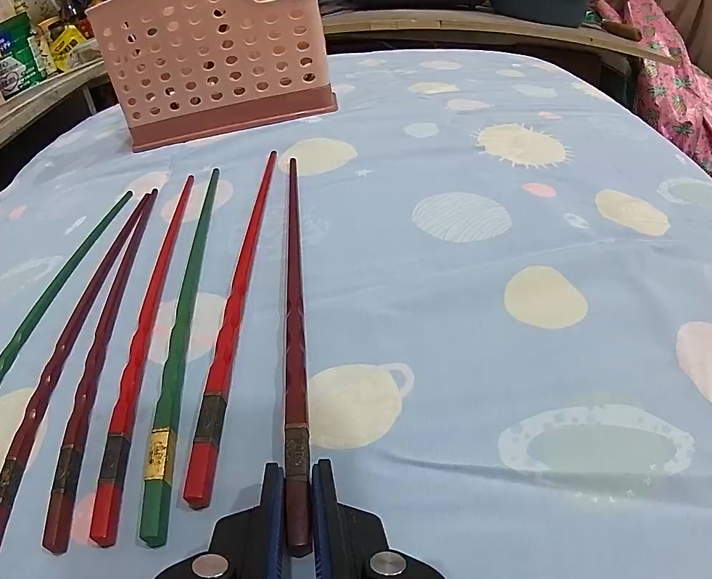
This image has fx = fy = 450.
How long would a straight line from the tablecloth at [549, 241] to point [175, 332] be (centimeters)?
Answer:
17.4cm.
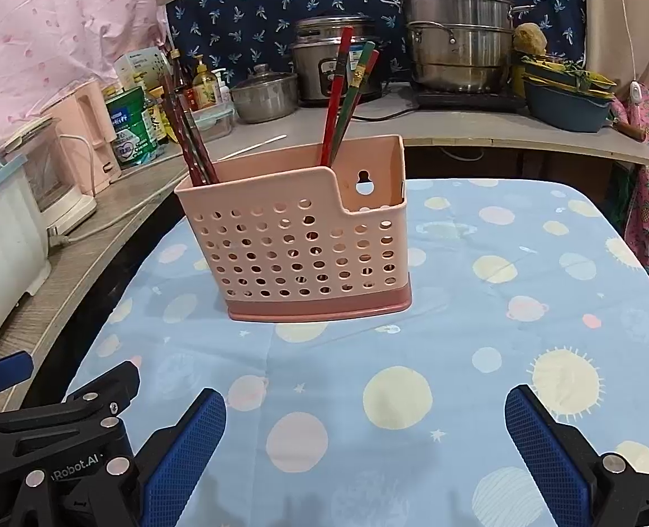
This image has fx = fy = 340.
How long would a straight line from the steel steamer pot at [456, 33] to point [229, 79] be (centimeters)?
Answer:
86.5cm.
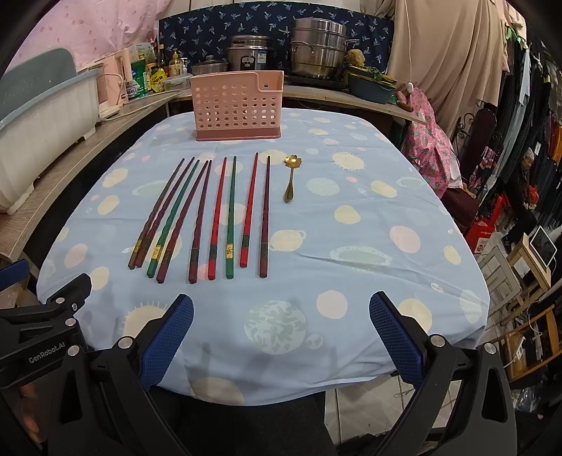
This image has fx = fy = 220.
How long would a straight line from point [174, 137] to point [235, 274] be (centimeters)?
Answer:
41.7cm.
